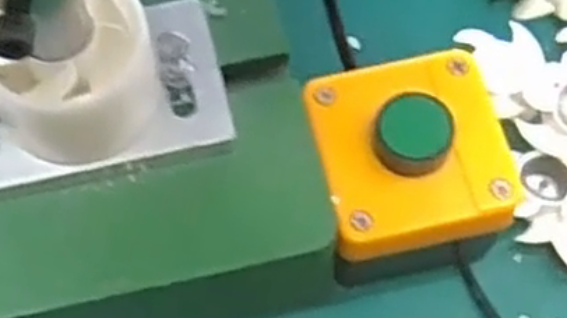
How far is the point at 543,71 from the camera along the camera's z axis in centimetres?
41.0

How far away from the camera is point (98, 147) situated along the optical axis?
314 millimetres

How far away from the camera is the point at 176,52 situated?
1.091ft

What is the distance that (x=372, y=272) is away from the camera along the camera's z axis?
14.83 inches

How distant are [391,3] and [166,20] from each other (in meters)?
0.125

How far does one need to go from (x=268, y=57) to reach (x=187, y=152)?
2.03 inches

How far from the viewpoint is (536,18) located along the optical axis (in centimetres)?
42.1

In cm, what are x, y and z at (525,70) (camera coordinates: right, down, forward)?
(10.2, -3.7, 40.9)

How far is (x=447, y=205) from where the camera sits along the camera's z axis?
0.340 meters

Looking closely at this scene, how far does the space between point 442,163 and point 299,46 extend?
0.073 metres

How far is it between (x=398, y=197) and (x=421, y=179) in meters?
0.011

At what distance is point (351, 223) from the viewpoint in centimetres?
33.7

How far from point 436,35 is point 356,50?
0.120ft

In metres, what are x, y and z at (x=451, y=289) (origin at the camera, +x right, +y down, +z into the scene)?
(0.068, 0.053, 0.383)

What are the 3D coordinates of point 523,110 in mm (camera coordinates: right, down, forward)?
(99, -20, 400)

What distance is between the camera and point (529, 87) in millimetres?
404

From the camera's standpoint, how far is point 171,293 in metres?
0.366

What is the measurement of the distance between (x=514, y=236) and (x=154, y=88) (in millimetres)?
159
